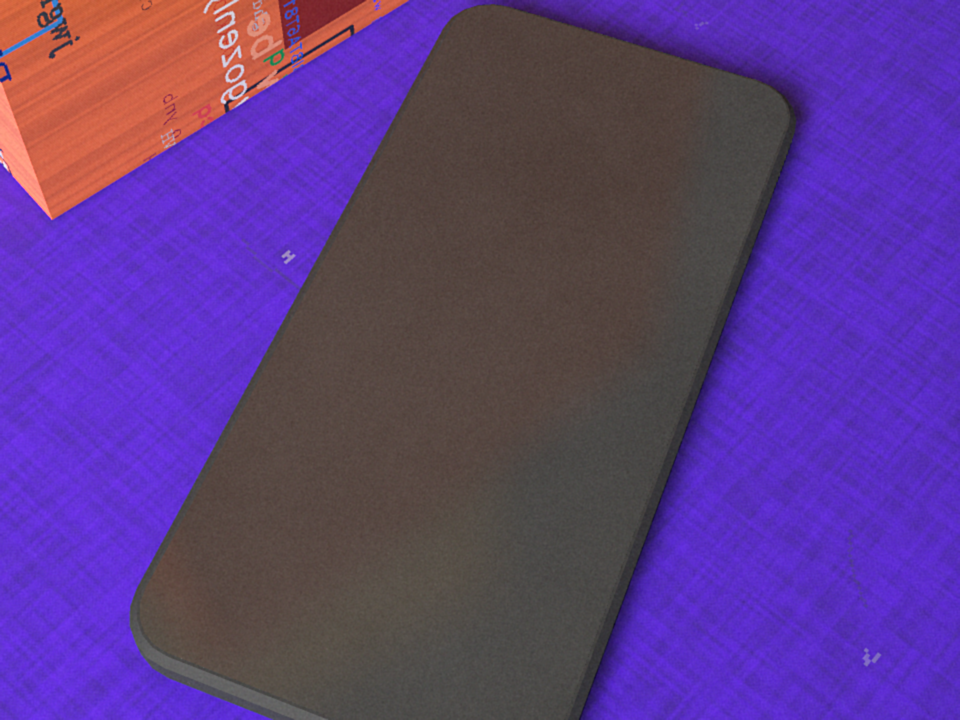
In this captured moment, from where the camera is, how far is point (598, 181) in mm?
302

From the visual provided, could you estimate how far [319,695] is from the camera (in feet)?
0.810

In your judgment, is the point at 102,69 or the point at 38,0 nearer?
the point at 38,0

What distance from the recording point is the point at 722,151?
30.6cm

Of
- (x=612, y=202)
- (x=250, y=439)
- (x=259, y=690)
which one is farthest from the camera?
(x=612, y=202)

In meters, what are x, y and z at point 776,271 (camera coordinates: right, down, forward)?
(0.058, -0.017, 0.301)

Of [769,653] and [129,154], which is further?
[129,154]

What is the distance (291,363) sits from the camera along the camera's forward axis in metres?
0.279

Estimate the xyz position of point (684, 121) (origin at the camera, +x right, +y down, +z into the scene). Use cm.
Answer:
(4.1, -4.8, 31.0)

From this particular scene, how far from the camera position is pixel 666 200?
29.9 cm

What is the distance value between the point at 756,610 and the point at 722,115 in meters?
0.103

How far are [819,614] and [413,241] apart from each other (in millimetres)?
101

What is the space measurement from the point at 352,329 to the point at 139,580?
5.8 centimetres

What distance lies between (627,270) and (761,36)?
0.075 metres

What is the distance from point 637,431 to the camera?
273mm

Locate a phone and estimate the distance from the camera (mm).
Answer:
[474,389], 277 mm

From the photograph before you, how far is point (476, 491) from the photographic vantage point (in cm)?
26.6

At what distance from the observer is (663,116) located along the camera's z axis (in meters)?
0.310
